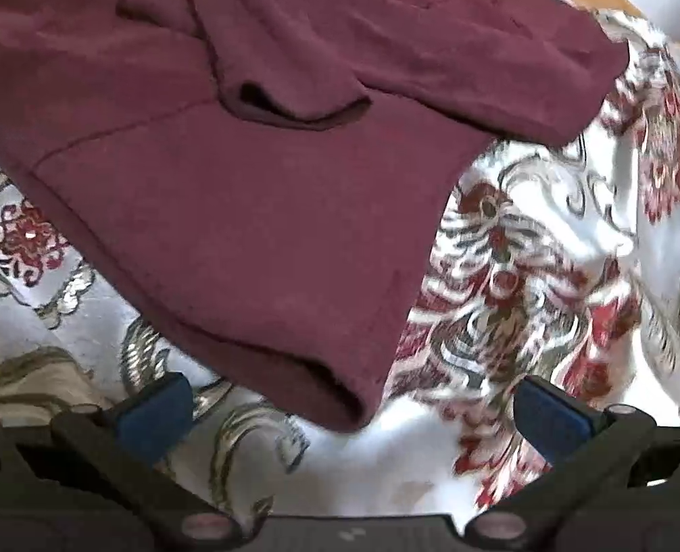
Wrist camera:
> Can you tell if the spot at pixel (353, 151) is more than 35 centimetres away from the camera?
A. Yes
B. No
B
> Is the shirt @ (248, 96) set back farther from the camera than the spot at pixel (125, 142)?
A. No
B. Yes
B
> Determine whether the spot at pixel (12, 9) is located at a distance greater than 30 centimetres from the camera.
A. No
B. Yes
A
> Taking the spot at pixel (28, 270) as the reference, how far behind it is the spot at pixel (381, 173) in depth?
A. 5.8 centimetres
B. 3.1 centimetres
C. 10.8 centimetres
C
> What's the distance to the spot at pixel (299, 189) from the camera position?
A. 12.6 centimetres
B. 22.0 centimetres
B
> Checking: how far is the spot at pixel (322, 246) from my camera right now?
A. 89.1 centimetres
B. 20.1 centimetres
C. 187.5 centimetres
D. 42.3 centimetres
B
